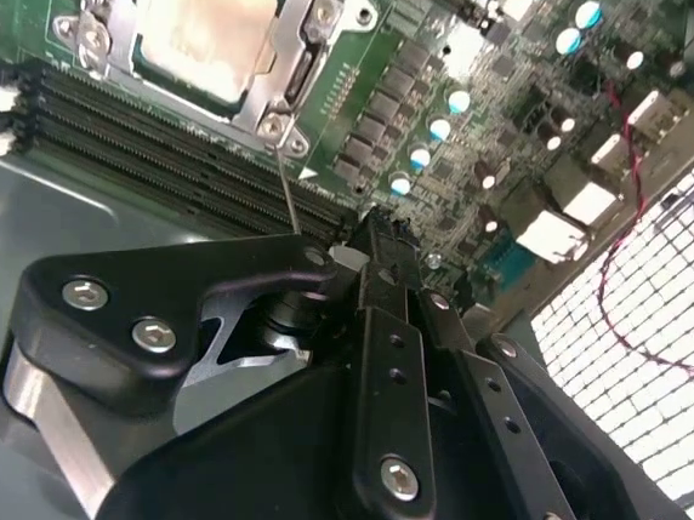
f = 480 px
(1) Estimate depth: the surface at (377,422).
a: 69 mm
b: 101 mm
Solution: a
(2) Estimate depth: the cpu at (202,35).
a: 357 mm
b: 169 mm
Solution: b
(3) Estimate depth: the surface at (635,501).
a: 56 mm
b: 81 mm
Solution: b
(4) Estimate depth: the surface at (38,405).
a: 70 mm
b: 109 mm
c: 169 mm
Solution: a
(5) Estimate depth: the surface at (55,171).
a: 370 mm
b: 68 mm
c: 210 mm
d: 120 mm
Solution: c
(6) Estimate depth: the surface at (195,62).
a: 174 mm
b: 83 mm
Solution: a
(7) Judging from the image, how far is the cpu at (202,35) from the surface at (647,420)?
a: 94 mm
b: 189 mm
Solution: b
(8) Give me the depth of the surface at (569,296).
a: 119 mm
b: 188 mm
Solution: b
